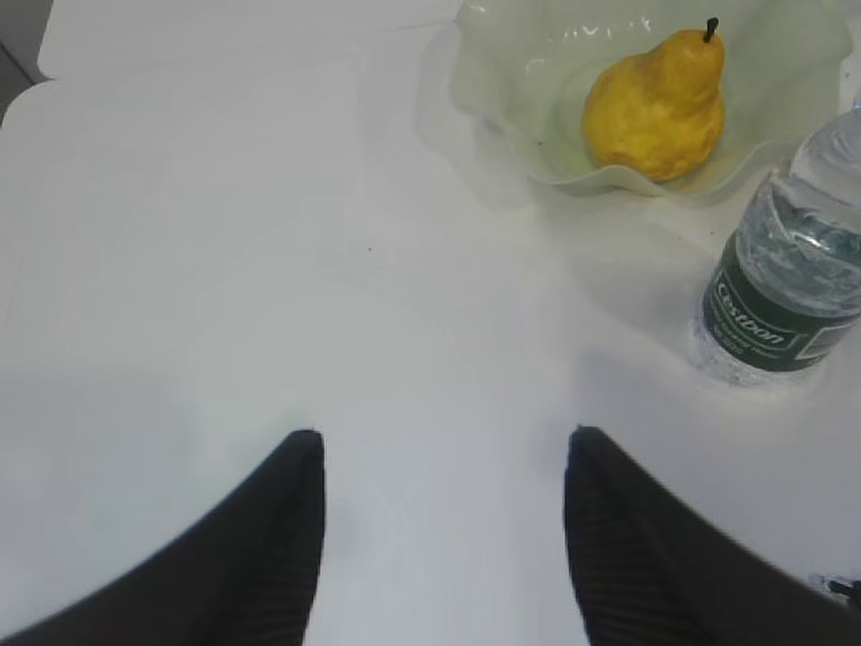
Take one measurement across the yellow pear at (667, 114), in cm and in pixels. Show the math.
Physical span ≈ 6.7 cm
Opposite edges: (638, 56), (694, 168)
Span in the image = √((694 - 638)² + (168 - 56)²) = 125 px
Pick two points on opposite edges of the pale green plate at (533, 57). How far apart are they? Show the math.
Physical span ≈ 19.8 cm
Opposite edges: (455, 98), (837, 98)
Span in the image = 837 - 455 = 382 px
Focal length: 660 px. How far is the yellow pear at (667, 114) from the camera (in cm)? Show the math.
Depth = focal length × physical span / span in the image = 660 × 6.7 / 125 = 35.4 cm
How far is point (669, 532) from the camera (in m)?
0.084
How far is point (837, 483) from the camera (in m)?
0.300
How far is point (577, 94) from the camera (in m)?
0.427
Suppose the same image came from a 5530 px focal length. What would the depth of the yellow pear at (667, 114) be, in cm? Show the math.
Depth = focal length × physical span / span in the image = 5530 × 6.7 / 125 = 296.4 cm
